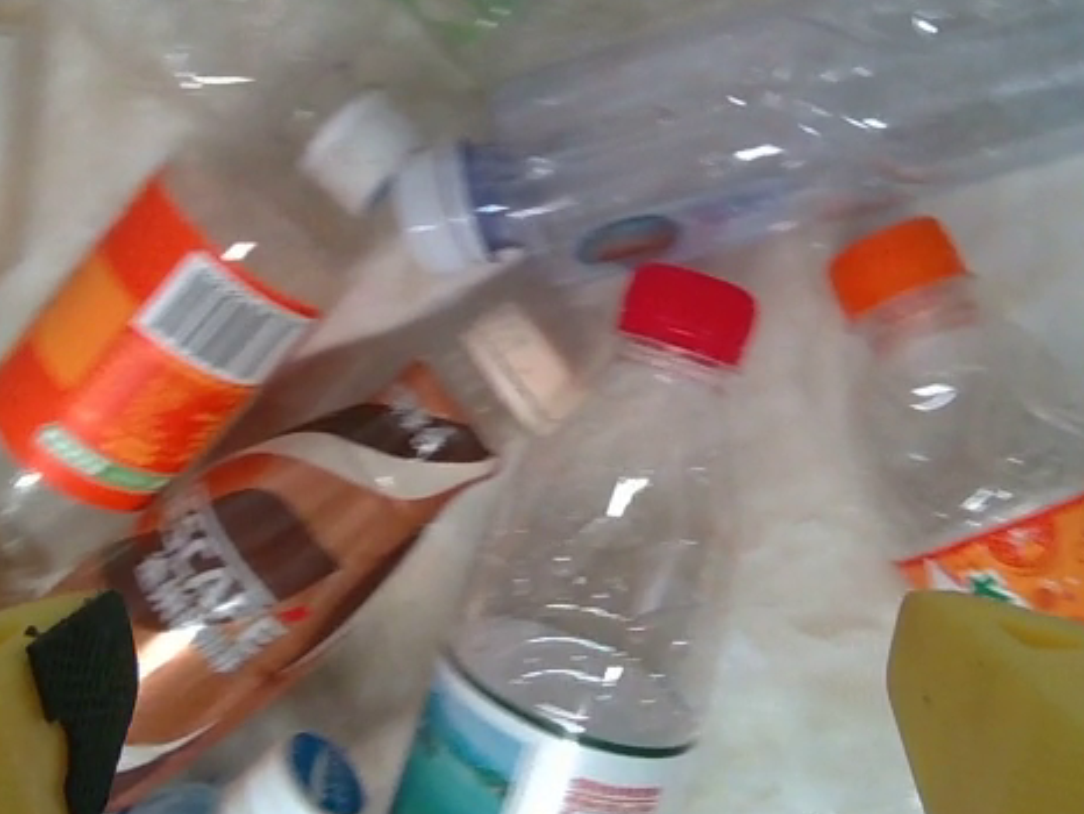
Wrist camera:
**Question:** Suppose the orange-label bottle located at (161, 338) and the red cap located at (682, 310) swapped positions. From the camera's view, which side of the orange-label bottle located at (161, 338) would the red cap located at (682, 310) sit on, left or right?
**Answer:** left

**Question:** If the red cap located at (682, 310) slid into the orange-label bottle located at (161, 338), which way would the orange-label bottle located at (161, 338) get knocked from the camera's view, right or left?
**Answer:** left

